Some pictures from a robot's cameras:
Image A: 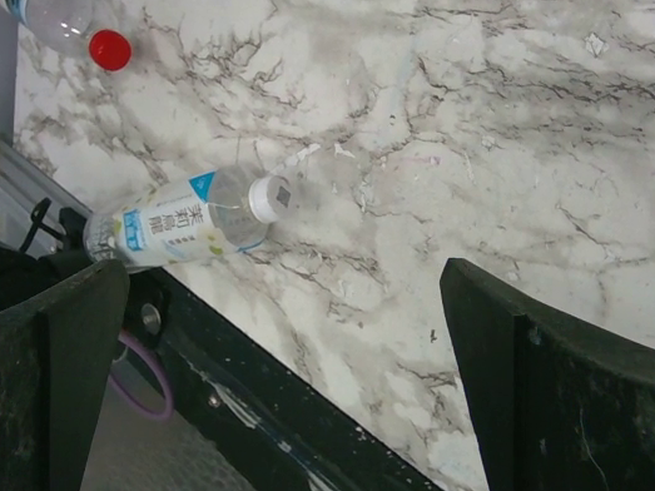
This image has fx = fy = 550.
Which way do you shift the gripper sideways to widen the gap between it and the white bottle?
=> Right.
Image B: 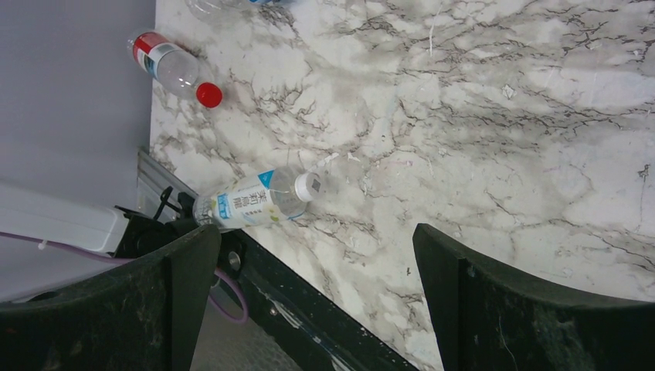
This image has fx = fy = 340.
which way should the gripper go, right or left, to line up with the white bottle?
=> Left.
